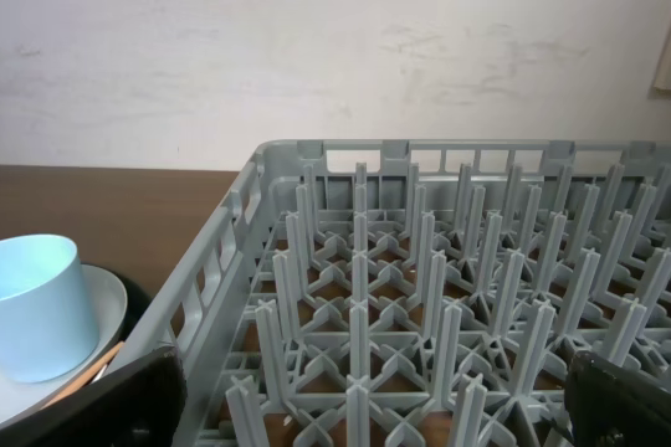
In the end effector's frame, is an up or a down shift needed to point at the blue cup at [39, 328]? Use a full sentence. To aim directly at the blue cup at [39, 328], the end effector must shift, in its own frame, down.
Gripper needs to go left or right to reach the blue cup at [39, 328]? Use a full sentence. To bring the tool in line with the blue cup at [39, 328], nudge it left.
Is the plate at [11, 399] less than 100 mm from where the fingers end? No.
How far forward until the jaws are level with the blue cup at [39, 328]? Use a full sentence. For the fingertips to be even with the blue cup at [39, 328], the arm must advance 130 mm.
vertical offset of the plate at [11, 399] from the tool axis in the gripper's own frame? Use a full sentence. The up/down move of the end effector in its own frame that lines it up with the plate at [11, 399] is 151 mm down.
